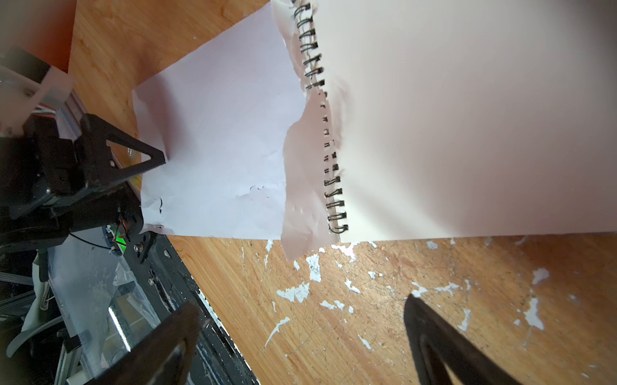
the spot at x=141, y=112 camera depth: 11.6 inches
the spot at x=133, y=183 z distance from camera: 12.7 inches
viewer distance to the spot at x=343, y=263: 6.8 inches
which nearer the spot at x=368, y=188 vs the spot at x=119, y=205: The spot at x=368, y=188
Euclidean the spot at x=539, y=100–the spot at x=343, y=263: 5.8 inches
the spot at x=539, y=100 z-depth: 4.4 inches
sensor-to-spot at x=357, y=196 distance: 6.4 inches
